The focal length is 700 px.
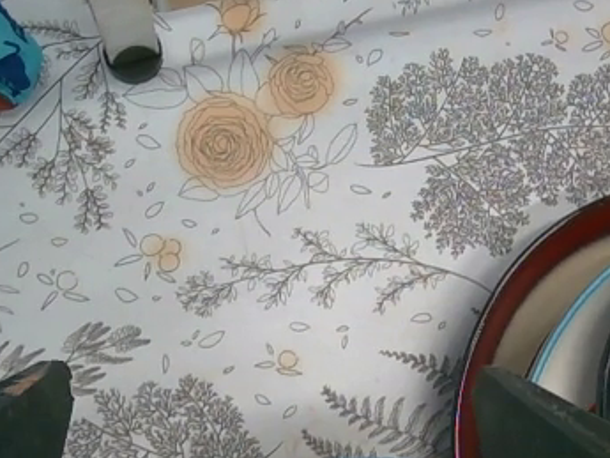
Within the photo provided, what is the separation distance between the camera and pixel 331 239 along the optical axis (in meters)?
0.290

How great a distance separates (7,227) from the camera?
0.274 m

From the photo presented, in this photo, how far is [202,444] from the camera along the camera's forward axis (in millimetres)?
273

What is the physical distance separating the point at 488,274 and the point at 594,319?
51mm

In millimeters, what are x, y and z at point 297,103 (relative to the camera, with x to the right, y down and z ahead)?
(-3, -52, 296)

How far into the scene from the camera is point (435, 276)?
0.965 ft

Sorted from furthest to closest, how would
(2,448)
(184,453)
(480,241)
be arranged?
(480,241)
(184,453)
(2,448)

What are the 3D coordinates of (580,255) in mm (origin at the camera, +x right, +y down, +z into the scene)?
(113, 11, 289)

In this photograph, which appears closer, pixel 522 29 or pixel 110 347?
pixel 110 347

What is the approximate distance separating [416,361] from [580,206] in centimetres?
9.9

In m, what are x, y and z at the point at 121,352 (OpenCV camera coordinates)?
(-0.074, 0.050, 0.273)

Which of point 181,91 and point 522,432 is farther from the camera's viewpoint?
point 181,91

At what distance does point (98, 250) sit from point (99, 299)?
2.0cm

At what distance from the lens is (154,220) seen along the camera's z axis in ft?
0.924

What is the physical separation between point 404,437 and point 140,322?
0.118m

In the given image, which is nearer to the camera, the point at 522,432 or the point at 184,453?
the point at 522,432

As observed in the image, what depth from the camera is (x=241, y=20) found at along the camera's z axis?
297 mm

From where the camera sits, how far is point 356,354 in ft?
0.936

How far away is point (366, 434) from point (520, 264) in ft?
0.302

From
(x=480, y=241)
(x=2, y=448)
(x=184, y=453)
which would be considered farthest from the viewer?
(x=480, y=241)

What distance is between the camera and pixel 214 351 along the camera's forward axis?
27.8 centimetres

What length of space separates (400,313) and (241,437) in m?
0.083

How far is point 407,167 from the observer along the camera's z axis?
29.8 centimetres
